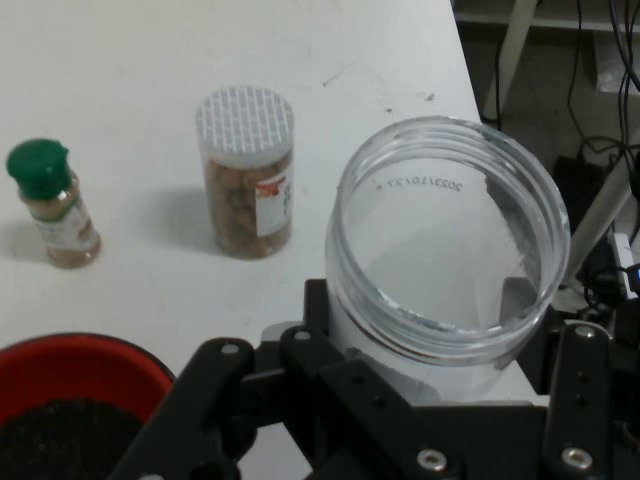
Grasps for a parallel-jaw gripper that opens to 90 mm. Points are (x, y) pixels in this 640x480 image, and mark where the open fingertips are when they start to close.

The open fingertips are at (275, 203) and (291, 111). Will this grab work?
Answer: Yes

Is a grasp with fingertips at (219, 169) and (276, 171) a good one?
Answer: No

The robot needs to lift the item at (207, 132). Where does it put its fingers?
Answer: [[183, 153], [308, 147]]

